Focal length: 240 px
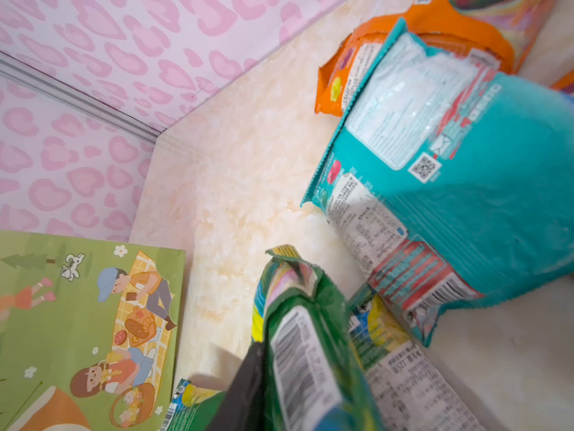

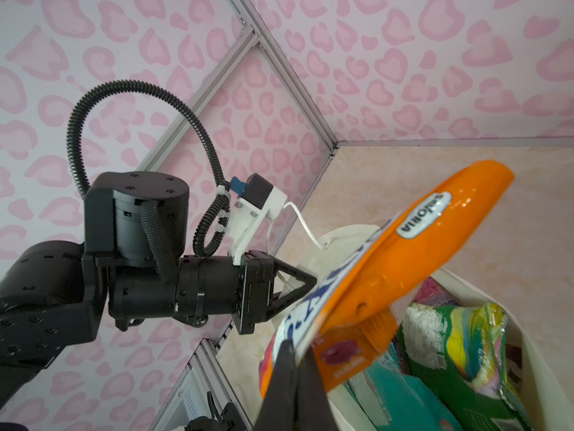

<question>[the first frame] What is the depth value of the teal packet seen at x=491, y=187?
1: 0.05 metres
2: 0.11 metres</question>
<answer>2</answer>
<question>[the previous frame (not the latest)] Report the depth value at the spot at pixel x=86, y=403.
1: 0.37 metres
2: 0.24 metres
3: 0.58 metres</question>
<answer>2</answer>
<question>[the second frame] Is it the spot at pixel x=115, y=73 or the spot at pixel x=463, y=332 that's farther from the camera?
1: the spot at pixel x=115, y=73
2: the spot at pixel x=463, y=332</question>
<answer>1</answer>
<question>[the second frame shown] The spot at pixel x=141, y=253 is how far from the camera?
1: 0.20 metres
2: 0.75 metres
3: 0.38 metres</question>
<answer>1</answer>
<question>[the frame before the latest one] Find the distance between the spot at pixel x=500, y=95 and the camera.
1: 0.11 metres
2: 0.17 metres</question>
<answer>1</answer>
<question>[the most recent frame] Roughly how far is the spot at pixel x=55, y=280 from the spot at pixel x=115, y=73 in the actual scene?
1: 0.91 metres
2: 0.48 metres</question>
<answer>2</answer>
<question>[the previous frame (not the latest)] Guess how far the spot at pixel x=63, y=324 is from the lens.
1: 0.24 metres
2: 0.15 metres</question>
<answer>1</answer>
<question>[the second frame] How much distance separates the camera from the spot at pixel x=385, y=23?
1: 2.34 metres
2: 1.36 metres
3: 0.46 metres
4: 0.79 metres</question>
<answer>3</answer>
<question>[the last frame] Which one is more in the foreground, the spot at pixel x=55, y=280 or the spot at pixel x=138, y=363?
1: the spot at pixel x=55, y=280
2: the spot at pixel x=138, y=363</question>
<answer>1</answer>
